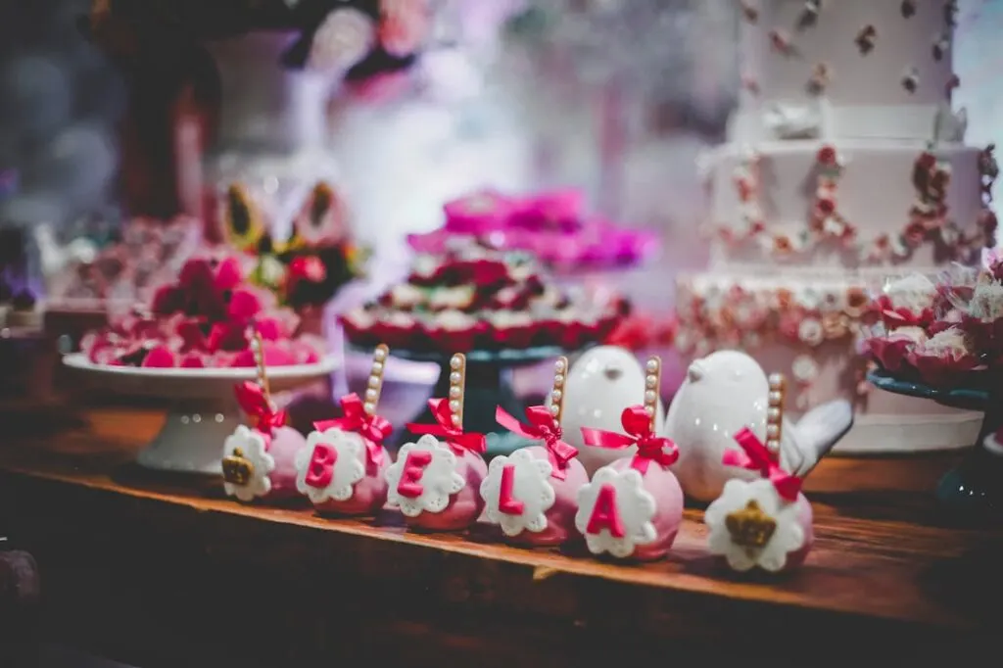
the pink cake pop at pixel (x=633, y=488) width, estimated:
0.062 m
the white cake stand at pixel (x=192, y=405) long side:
0.220 m
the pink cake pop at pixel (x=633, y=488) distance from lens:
1.047 m
